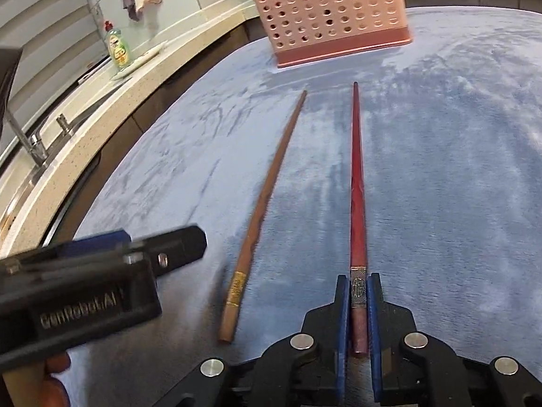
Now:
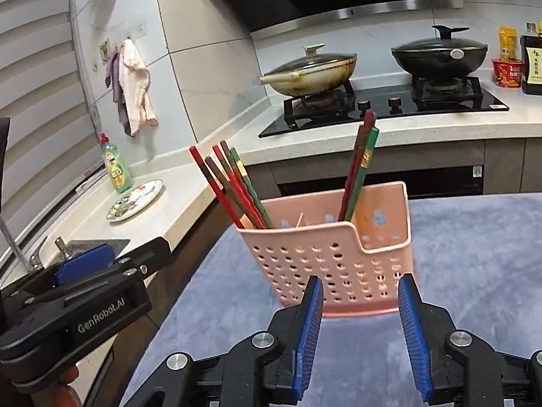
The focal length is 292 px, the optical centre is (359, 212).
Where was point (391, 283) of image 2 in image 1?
[383, 10]
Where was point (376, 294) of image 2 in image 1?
[370, 24]
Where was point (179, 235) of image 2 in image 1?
[181, 61]
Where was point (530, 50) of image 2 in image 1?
out of view
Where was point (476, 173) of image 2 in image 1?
hidden
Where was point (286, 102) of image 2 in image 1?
out of view
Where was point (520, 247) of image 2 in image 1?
[511, 25]
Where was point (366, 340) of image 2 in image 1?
[360, 61]
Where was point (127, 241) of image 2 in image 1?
[129, 79]
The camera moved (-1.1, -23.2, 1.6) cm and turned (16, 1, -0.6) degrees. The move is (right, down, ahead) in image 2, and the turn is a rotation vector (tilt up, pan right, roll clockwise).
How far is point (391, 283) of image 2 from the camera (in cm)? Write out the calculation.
In image 1: (383, 10)
Lens distortion: too large to triangulate
Depth ≈ 32.1 cm
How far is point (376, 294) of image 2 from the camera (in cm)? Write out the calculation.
In image 1: (370, 24)
Lens distortion: too large to triangulate
Depth ≈ 33.1 cm
